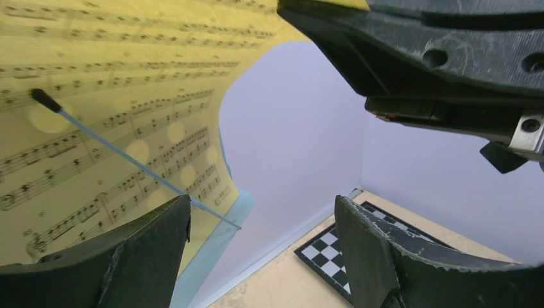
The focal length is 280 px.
Q1. If I'm looking through this camera, how far away is the surface at (91, 190)? Round it.
A1. ~17cm

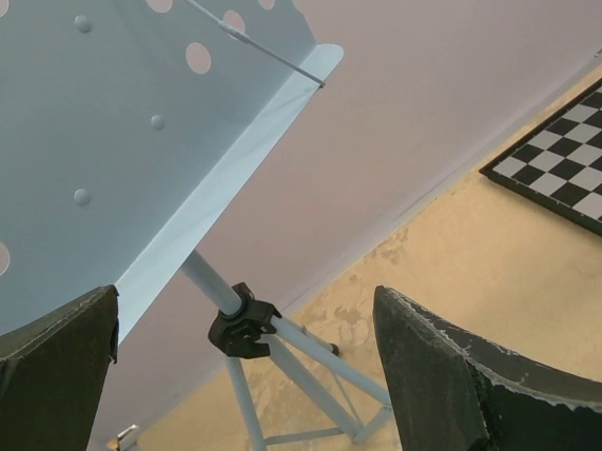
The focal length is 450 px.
Q2. If I'm looking through this camera, how far away is the surface at (291, 309)? Round it.
A2. ~77cm

